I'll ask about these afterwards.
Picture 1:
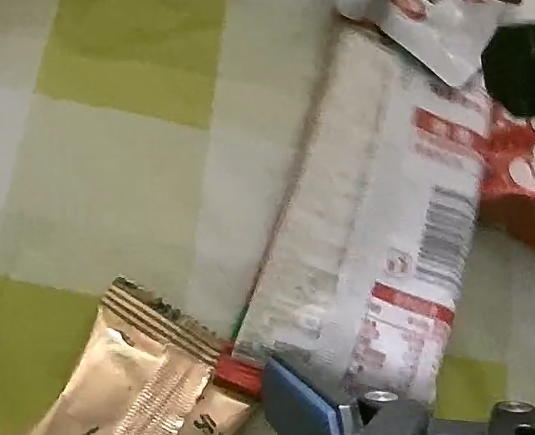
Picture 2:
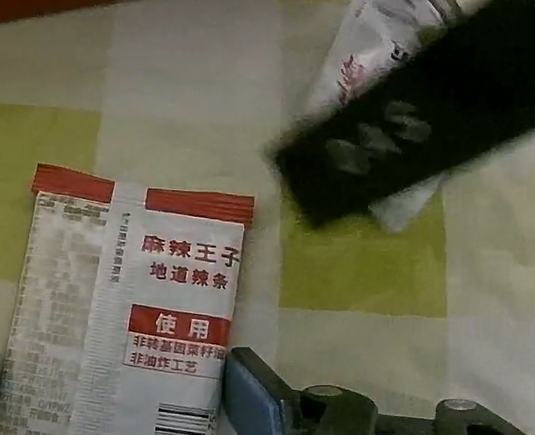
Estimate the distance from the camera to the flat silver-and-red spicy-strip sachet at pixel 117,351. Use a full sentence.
The flat silver-and-red spicy-strip sachet at pixel 117,351 appears at a camera distance of 0.16 meters.

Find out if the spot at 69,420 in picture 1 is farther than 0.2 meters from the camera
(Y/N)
N

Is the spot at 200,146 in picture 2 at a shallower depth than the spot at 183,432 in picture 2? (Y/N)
N

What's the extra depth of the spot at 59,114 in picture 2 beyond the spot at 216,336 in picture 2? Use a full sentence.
The spot at 59,114 in picture 2 is more remote from the camera than the spot at 216,336 in picture 2 by 0.03 meters.

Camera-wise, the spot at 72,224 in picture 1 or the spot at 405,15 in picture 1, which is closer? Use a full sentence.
Between the spot at 72,224 in picture 1 and the spot at 405,15 in picture 1, the one that comes first in depth is the spot at 72,224 in picture 1.

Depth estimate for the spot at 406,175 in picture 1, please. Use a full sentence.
The spot at 406,175 in picture 1 lies at roughly 0.21 meters from the camera.

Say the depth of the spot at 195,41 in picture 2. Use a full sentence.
The camera's distance to the spot at 195,41 in picture 2 comes out to 0.22 meters.

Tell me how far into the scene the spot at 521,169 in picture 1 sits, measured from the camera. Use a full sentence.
The scene depth at the spot at 521,169 in picture 1 is 0.21 meters.

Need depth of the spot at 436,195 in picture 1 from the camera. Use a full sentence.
The scene depth at the spot at 436,195 in picture 1 is 0.21 meters.

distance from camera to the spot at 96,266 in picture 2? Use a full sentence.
The distance from the camera to the spot at 96,266 in picture 2 is 0.17 meters.

